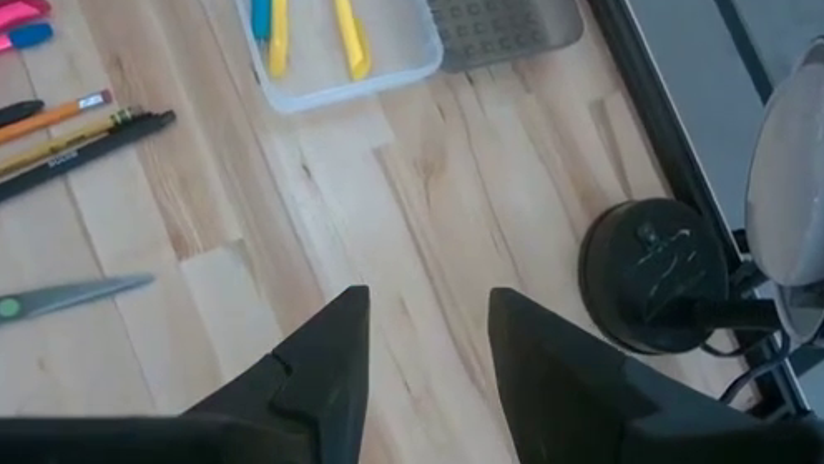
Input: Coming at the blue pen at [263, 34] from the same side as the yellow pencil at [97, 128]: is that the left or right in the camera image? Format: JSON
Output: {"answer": "left"}
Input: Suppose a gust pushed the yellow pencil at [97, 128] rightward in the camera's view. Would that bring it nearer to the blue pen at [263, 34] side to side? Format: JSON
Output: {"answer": "yes"}
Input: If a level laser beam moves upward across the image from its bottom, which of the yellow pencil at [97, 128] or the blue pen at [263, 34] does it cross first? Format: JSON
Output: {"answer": "the yellow pencil"}
